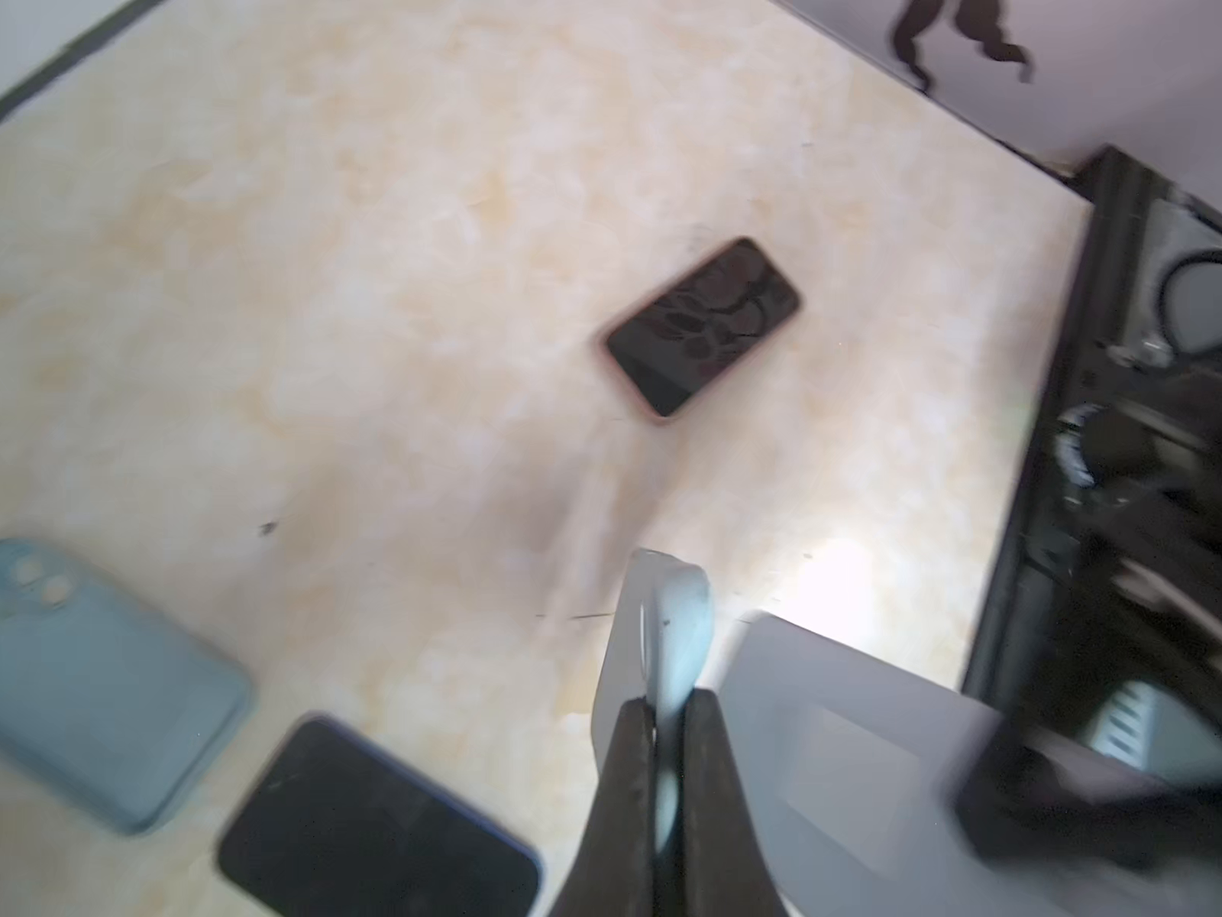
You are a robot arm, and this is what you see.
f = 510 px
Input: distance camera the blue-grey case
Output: 255 millimetres
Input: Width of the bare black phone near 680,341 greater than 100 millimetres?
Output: nope
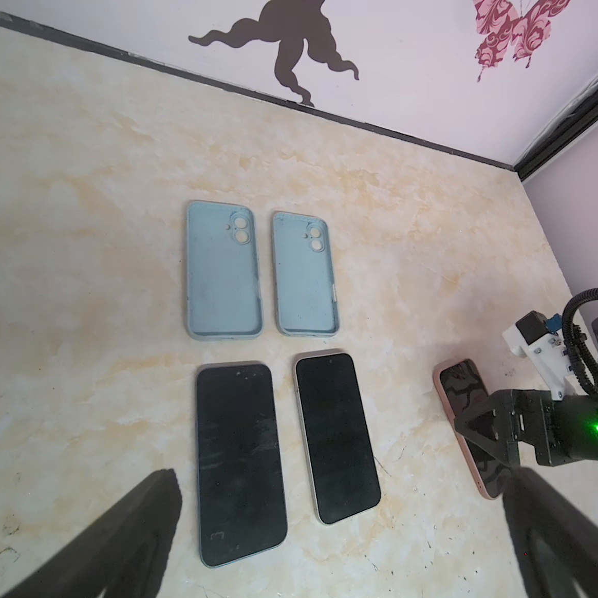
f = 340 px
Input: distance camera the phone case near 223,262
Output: 376 millimetres
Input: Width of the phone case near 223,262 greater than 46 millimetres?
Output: yep
